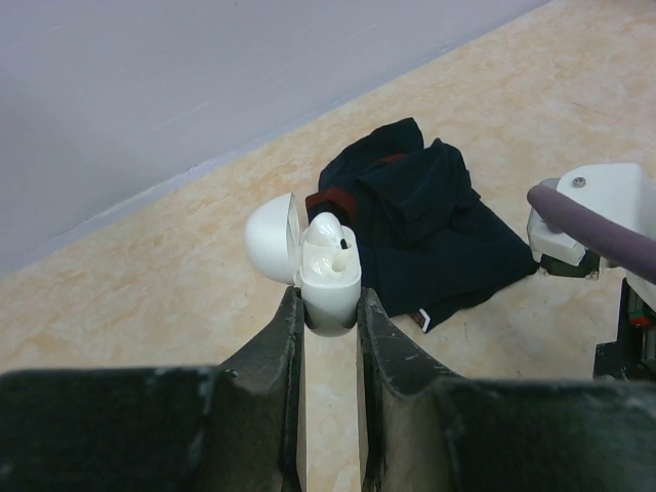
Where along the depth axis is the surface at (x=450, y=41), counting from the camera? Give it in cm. About 67.2 centimeters.
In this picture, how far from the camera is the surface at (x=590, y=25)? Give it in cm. 62.6 centimeters from the camera.
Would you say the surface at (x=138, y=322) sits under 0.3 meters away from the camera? No
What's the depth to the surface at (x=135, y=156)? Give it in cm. Close to 57.0 centimeters.
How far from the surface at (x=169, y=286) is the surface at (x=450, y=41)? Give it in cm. It's about 59.0 centimeters.
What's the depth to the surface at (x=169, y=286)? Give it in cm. Estimated at 48.3 centimeters.
